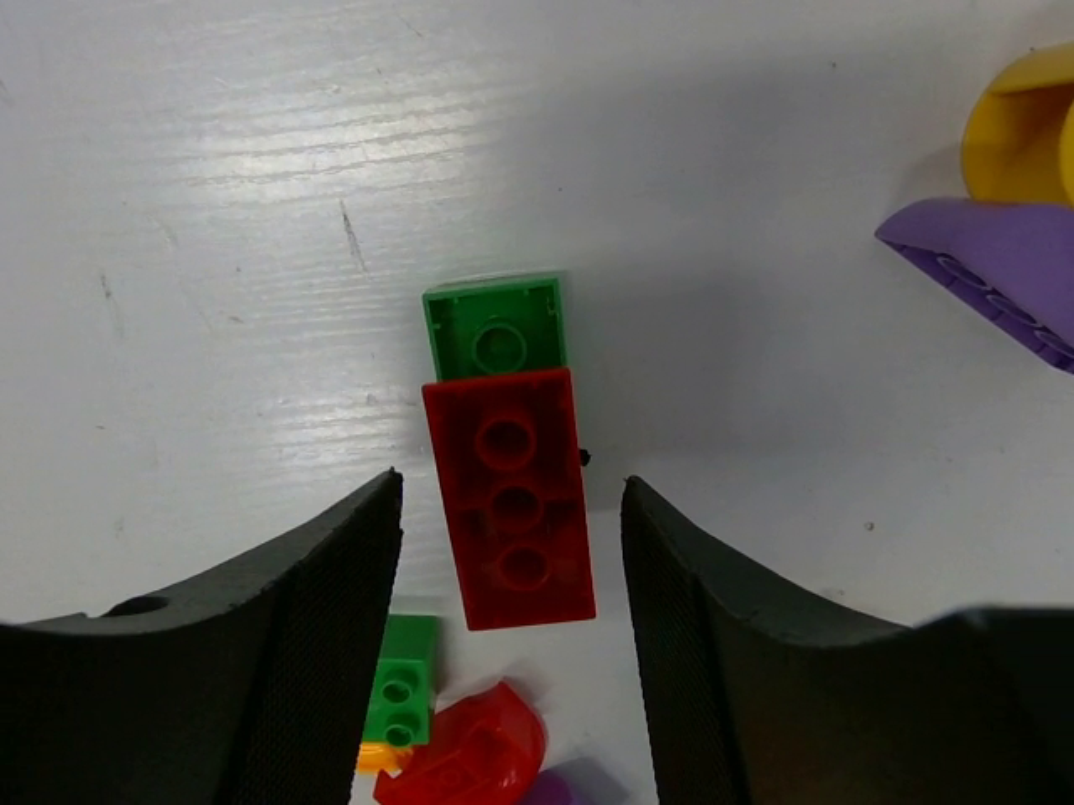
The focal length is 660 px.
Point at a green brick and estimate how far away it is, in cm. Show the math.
Location: (490, 326)
Edge pixels: (430, 334), (560, 319)
Apparent size = √((560 - 430)² + (334 - 319)²) = 131 px
Real size ≈ 2.8 cm
Depth = focal length × real size / apparent size = 660 × 2.8 / 131 = 14.1 cm
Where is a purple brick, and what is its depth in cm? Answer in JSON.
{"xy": [1001, 255], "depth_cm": 12.8}
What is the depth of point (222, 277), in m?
0.162
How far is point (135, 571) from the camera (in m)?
0.193
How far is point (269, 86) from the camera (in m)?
0.147
